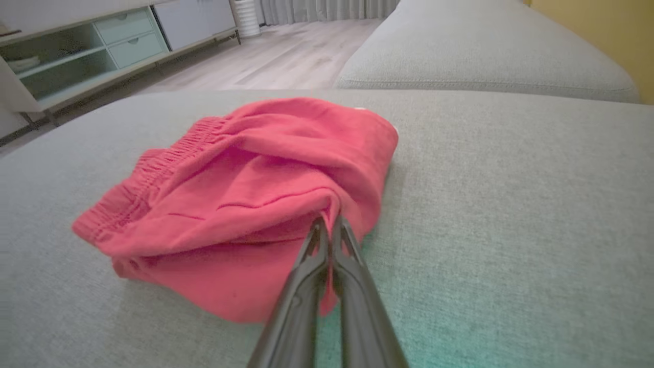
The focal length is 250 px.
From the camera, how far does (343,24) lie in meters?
2.916

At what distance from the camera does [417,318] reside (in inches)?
4.60

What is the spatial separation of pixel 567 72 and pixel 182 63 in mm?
2845

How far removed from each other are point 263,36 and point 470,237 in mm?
3529

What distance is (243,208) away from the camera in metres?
0.107

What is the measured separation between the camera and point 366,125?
0.514 ft

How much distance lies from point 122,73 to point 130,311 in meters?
2.228

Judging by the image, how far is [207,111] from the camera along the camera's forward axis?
35.5cm

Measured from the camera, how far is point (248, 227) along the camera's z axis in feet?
0.339

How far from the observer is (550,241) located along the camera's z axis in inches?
5.25

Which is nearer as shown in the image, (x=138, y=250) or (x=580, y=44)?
(x=138, y=250)

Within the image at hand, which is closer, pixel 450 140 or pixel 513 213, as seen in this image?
pixel 513 213

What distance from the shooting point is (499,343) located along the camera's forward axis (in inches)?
4.16

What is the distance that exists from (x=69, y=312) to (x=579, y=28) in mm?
1094

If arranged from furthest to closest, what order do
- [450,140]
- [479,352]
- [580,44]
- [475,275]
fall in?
1. [580,44]
2. [450,140]
3. [475,275]
4. [479,352]

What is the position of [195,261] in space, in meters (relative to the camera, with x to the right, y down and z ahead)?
(-0.062, 0.027, 0.119)

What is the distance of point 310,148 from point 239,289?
7.2 centimetres

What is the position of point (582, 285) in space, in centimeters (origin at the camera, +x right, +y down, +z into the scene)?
(12.2, 3.9, 11.6)

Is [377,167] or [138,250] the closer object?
[138,250]

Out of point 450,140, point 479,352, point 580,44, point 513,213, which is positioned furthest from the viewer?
point 580,44

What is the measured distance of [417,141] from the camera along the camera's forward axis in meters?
0.213

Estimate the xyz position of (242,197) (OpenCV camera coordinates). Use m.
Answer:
(-0.037, -0.003, 0.111)

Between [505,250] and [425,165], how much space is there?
7.9 cm
